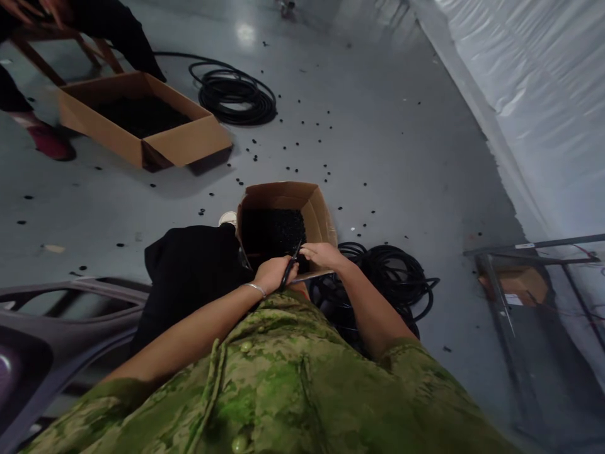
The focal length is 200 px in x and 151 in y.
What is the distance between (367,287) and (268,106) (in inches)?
56.73

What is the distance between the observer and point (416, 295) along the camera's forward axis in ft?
3.275

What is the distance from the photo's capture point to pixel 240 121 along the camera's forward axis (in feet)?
3.863

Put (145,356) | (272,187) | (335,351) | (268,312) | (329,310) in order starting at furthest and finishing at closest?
(329,310) > (272,187) > (268,312) > (145,356) > (335,351)

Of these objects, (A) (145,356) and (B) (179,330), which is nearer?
(A) (145,356)

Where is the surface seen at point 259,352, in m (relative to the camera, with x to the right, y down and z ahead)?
(-0.043, 0.165, 0.200)

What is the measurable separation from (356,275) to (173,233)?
1.181ft

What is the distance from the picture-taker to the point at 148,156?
843 millimetres

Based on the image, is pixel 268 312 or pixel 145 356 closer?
pixel 145 356

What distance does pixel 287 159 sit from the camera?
1.145 metres

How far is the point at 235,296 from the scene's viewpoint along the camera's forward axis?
13.29 inches

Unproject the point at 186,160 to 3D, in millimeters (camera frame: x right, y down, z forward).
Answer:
(-528, -405, 924)

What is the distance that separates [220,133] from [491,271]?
1.738 m

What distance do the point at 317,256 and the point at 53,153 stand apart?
1269 mm

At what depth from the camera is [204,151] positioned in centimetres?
94.1

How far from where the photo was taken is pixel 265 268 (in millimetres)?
428

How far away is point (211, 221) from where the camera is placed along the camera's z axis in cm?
91.9

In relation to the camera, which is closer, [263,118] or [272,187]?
[272,187]

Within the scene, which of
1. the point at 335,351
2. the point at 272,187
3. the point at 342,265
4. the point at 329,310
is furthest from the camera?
the point at 329,310

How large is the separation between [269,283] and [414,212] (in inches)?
47.55

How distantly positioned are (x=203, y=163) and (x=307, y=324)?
1.063 meters

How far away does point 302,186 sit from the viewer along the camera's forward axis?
70.8 centimetres

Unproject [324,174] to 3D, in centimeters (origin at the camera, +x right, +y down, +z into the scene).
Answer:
(13.2, -40.9, 117.6)
